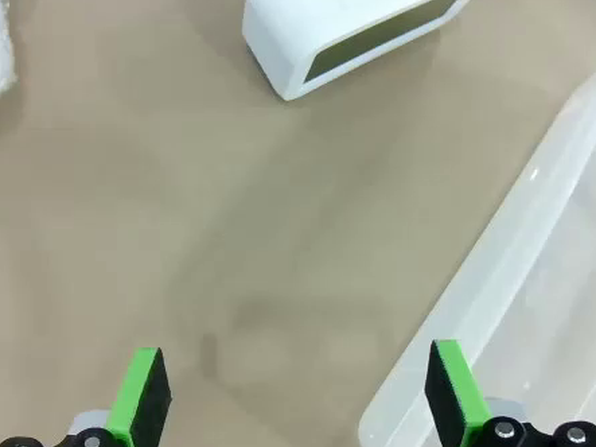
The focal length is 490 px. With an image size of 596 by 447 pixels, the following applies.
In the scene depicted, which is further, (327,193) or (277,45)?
(327,193)

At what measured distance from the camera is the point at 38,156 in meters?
0.25

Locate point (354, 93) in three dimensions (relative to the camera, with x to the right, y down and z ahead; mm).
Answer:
(34, -79, 289)

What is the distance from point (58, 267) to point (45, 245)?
0.57 inches

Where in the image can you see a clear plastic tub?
(587,303)

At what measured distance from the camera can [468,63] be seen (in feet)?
1.01

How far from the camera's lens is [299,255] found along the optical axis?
0.27 meters

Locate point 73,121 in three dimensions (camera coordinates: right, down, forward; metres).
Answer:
(-0.130, -0.058, 0.259)

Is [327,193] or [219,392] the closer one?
[219,392]

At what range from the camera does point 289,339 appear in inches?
10.38

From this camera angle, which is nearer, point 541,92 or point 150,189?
point 150,189

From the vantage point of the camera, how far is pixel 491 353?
0.925 feet

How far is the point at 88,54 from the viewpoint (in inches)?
10.42

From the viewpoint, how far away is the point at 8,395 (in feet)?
0.76

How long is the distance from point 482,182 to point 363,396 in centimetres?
15.0

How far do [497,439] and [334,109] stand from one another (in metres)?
0.23

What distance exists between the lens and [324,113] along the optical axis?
28.4 centimetres

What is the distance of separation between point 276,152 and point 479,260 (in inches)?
5.12
